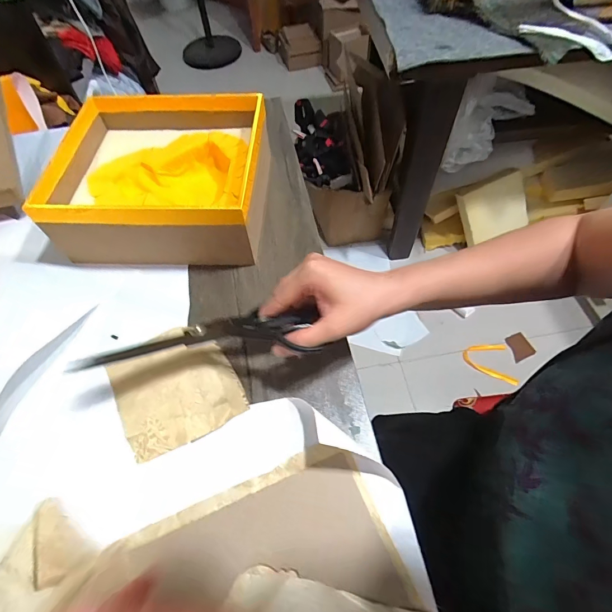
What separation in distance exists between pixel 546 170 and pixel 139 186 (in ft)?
5.004

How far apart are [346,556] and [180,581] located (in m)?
0.141

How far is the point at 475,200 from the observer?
124.0cm

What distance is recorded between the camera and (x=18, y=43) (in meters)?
0.869

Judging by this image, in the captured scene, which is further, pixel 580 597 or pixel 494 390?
pixel 494 390

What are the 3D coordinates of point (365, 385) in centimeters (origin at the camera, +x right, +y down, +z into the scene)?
(22.2, 29.7, 137.2)

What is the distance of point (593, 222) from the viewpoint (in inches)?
13.94

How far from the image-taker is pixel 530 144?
50.25 inches

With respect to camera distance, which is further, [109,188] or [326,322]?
[109,188]

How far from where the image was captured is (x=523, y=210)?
134.0 centimetres

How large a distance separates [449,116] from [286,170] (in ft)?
2.406

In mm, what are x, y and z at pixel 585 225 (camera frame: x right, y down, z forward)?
(272, -79, 358)

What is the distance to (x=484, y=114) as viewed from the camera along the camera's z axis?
108.4 centimetres

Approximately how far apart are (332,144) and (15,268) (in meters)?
1.019

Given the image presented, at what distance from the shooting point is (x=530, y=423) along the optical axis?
257mm

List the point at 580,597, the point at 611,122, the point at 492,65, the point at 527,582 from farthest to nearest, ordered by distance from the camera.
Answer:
the point at 611,122
the point at 492,65
the point at 527,582
the point at 580,597

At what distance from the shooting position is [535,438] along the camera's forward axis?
0.815ft

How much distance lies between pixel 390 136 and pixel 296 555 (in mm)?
1048

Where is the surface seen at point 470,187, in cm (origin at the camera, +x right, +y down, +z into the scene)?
(59.6, -42.8, 133.0)

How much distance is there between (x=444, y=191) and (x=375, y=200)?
0.919ft

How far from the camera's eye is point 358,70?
1.178 meters

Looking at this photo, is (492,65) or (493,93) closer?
(492,65)

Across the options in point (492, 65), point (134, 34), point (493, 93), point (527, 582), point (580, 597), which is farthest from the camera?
point (134, 34)
